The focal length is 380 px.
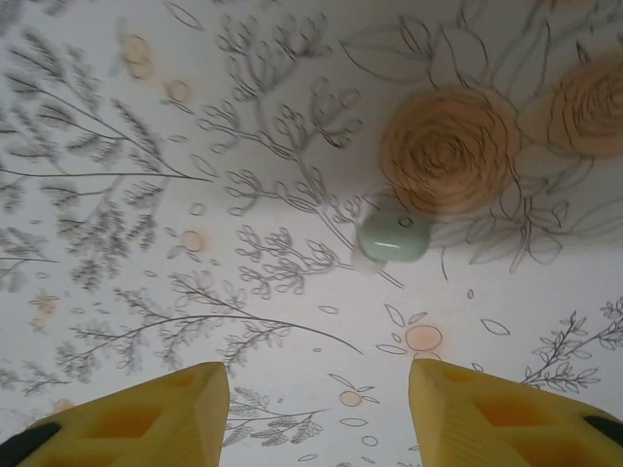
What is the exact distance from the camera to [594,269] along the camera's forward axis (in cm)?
11.4

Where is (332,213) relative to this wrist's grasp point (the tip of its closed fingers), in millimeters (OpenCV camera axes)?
(5, -42, 36)

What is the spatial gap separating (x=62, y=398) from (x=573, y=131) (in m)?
0.262

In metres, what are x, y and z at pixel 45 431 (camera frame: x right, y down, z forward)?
(-0.044, 0.032, 0.061)

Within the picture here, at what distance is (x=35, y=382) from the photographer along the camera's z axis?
20.8 cm

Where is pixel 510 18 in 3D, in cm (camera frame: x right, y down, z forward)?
(5.1, -5.6, 9.8)

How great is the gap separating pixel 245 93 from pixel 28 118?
3.70 inches

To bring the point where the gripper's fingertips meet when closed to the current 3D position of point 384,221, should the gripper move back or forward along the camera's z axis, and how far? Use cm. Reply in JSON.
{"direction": "forward", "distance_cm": 2.9}

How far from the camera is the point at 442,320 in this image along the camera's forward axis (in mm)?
132

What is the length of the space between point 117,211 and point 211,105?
0.203 ft

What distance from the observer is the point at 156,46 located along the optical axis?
125 mm

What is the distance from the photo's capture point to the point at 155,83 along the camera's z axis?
0.129 metres

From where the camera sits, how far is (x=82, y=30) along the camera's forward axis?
130 millimetres

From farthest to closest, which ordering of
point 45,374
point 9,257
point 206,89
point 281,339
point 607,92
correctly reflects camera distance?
1. point 45,374
2. point 9,257
3. point 281,339
4. point 206,89
5. point 607,92

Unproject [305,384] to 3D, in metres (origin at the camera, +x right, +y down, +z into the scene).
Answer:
(-0.004, 0.063, 0.158)

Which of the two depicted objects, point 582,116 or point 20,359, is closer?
point 582,116

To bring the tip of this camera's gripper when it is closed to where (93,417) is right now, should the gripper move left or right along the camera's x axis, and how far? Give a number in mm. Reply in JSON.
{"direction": "left", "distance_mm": 39}

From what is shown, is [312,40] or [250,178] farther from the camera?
[250,178]

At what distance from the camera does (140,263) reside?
0.159 m

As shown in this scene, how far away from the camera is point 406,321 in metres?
0.136

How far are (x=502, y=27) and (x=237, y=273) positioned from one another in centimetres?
11.7

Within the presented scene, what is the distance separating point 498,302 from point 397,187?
0.167ft

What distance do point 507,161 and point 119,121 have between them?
13.2 cm

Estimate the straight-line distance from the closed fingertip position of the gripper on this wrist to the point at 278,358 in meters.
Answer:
0.068

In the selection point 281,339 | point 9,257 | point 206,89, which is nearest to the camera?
point 206,89

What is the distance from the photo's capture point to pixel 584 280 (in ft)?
0.379
